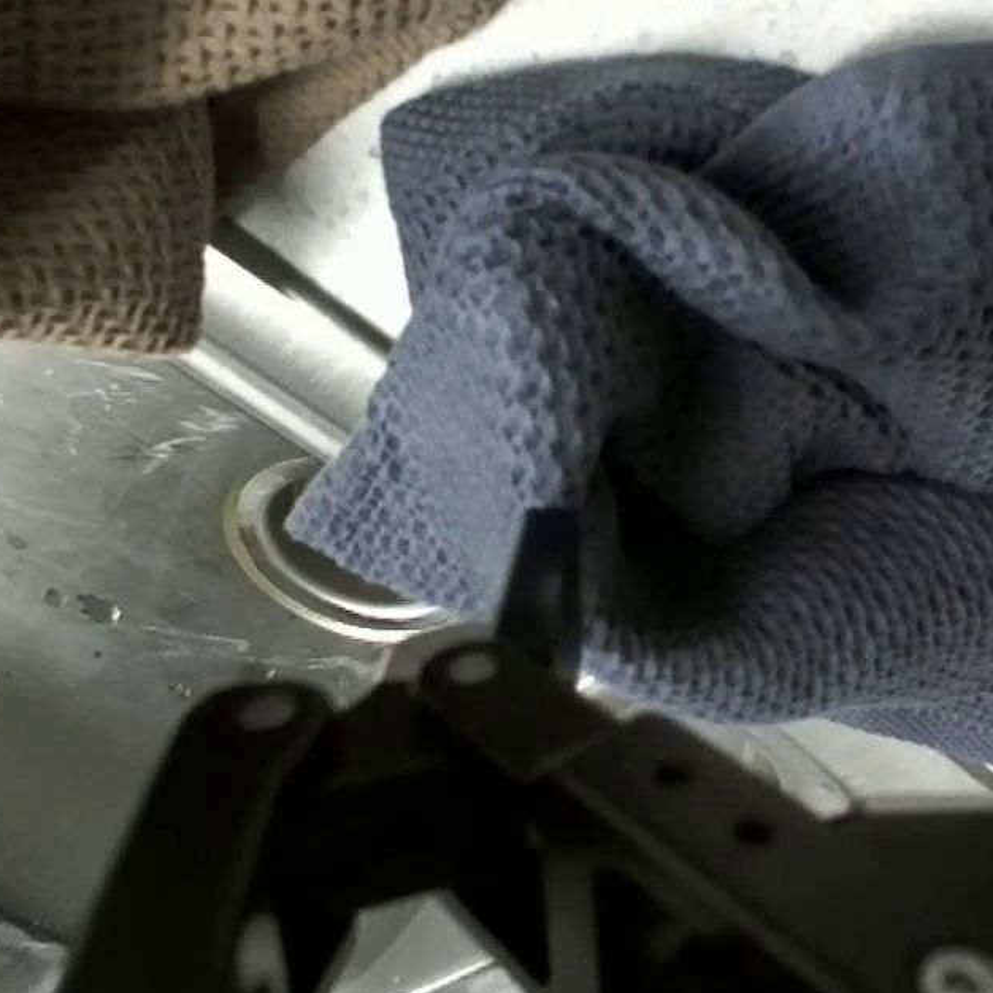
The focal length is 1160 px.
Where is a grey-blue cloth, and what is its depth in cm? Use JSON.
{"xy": [885, 297], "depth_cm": 20.2}
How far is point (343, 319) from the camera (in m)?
0.265
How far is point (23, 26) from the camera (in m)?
0.166
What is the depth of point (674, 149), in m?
0.202
